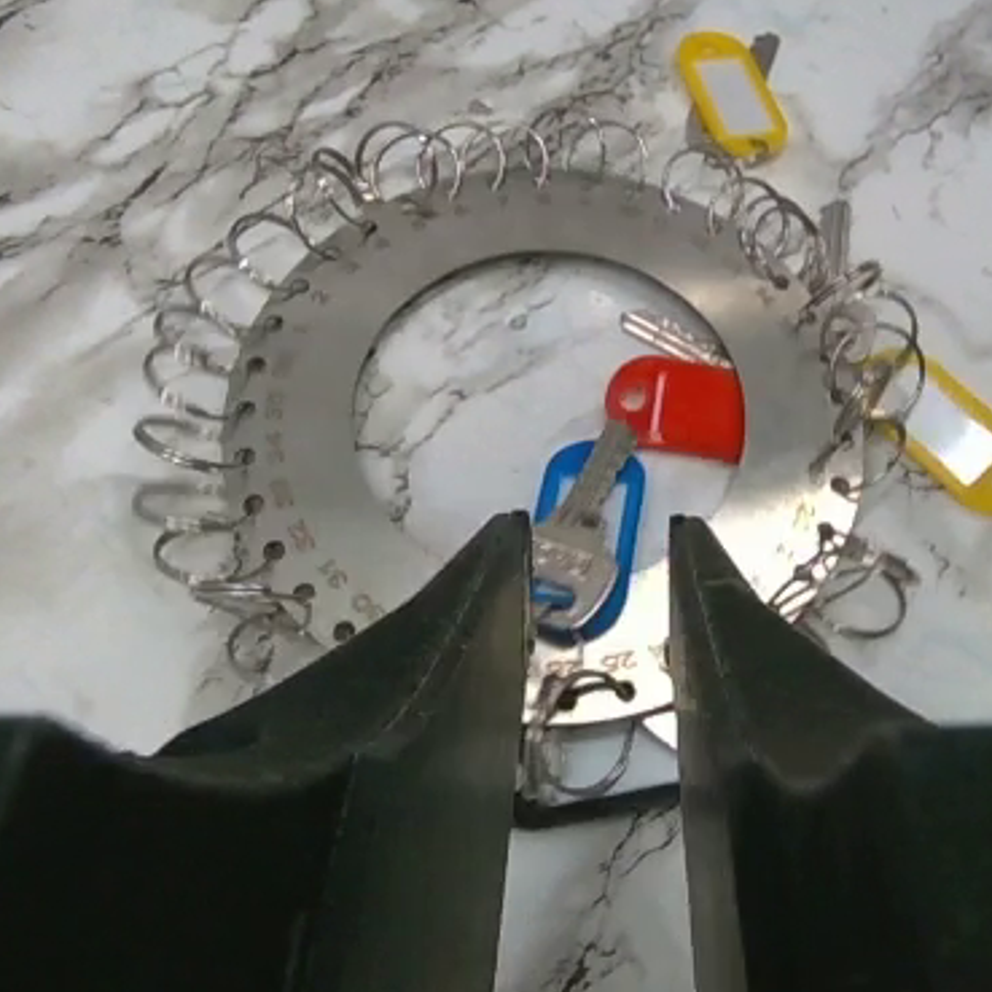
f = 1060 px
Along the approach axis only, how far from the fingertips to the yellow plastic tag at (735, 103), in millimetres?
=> Roughly 172 mm.
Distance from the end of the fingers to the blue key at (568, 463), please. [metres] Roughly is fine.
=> Around 0.08 m, I'd say.
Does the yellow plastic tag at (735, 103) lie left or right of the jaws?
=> That's right.
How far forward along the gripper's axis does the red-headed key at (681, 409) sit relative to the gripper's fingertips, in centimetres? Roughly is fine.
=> The red-headed key at (681, 409) is 7 cm ahead.
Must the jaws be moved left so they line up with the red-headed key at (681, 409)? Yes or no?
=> no
